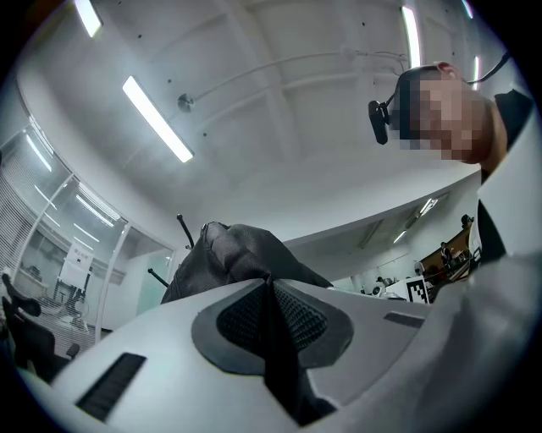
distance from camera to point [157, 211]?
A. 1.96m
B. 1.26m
A

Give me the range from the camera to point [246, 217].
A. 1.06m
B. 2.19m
B

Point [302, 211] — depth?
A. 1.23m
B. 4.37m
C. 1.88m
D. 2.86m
C

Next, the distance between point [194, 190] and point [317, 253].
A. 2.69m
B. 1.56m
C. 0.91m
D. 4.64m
D

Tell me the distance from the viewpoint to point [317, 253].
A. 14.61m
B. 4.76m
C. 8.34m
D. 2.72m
B

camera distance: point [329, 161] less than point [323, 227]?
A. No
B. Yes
A

